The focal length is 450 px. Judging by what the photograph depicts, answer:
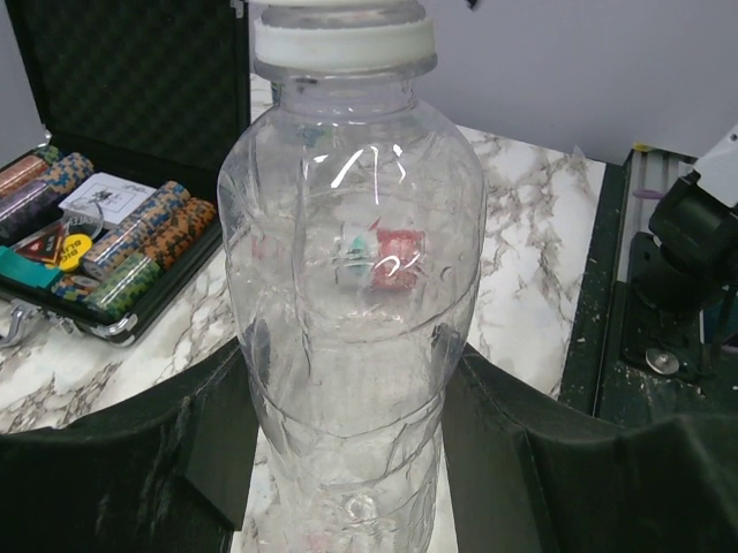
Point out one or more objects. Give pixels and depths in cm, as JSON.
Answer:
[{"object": "cap", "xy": [344, 39], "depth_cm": 6.7}, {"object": "bottle", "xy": [352, 288], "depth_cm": 7.9}]

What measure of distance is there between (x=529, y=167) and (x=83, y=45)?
0.578 meters

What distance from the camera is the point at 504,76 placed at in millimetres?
685

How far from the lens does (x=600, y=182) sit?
2.054 ft

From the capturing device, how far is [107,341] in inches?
16.92

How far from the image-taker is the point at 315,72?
71 mm

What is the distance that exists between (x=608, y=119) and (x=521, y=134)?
4.98 inches

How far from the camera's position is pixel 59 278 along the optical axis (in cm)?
44.3

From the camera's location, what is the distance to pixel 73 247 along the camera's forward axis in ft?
1.566

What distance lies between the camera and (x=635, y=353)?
43.2 cm

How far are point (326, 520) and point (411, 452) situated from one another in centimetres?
4.1

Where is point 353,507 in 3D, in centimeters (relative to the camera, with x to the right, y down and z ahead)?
(-0.5, 6.0, 11.9)

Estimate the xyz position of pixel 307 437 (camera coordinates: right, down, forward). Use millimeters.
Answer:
(-14, 34, 100)

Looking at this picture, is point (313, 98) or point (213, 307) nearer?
point (313, 98)

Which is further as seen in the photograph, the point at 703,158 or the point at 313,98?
the point at 703,158

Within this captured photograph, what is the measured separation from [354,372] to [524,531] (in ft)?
0.126

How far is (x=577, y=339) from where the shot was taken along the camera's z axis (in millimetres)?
455

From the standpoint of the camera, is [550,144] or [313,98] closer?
[313,98]
